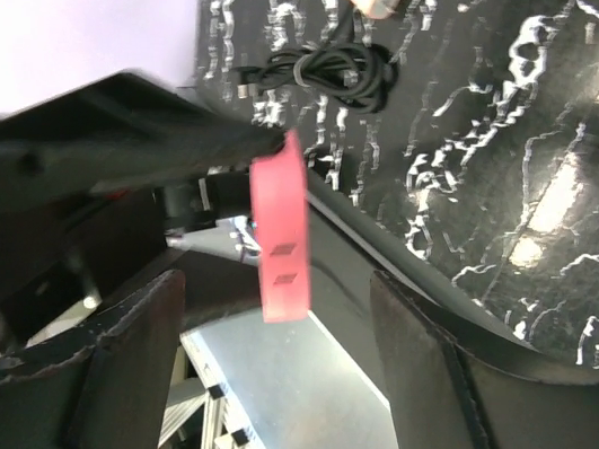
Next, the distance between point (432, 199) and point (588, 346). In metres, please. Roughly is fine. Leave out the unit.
0.15
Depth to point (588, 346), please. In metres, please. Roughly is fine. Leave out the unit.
0.29
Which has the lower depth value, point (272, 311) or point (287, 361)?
point (272, 311)
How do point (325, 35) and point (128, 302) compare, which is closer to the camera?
point (128, 302)
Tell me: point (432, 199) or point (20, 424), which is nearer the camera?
point (20, 424)
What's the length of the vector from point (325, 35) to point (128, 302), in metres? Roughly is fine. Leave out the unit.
0.40
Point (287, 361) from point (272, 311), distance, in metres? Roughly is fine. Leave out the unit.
0.49
